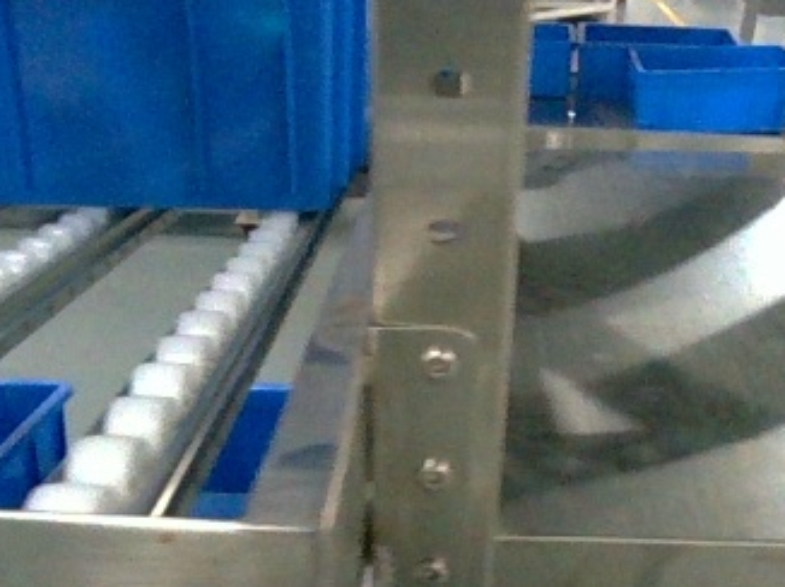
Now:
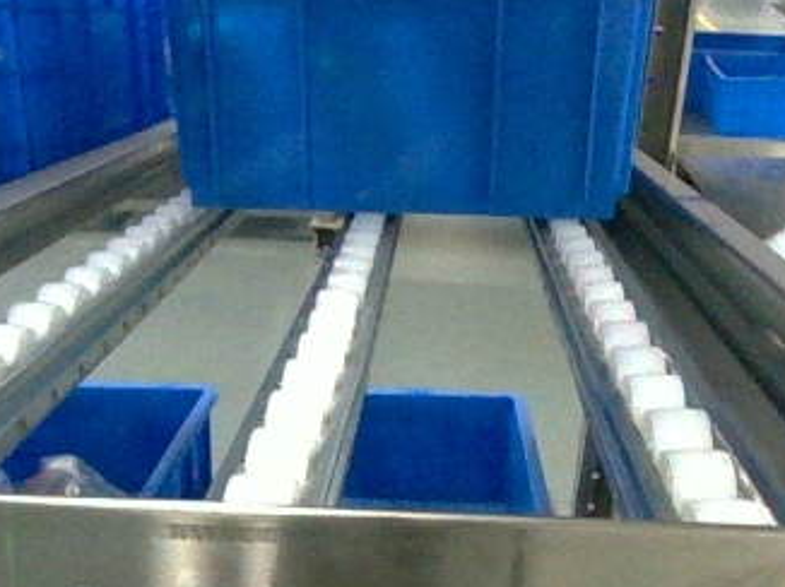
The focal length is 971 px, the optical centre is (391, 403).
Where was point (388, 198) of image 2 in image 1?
[107, 192]
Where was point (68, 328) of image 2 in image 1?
out of view
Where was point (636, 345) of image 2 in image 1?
[206, 335]
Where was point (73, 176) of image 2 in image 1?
out of view
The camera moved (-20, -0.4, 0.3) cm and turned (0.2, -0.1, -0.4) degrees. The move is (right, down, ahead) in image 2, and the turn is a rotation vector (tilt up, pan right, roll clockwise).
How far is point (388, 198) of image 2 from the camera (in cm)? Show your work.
In image 1: (107, 192)
Lens distortion: small
With the camera's turn undone = (107, 192) rotated by (-0.2, 0.1, 0.4) degrees = (111, 194)
Shift in x = 111 - 388 = -277 px
Pixels from centre = 111 - 391 = -280 px
Depth = (focal length × move right - pixels from centre × move ahead) / shift = (971 × (-20) - (-280) × 0.3) / (-277) = (-19420 - (-84)) / (-277) = -19336 / (-277) = 69.8 cm
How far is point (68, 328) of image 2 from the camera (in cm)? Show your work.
In image 1: out of view, so can't triangulate
Depth ≈ 48.6 cm
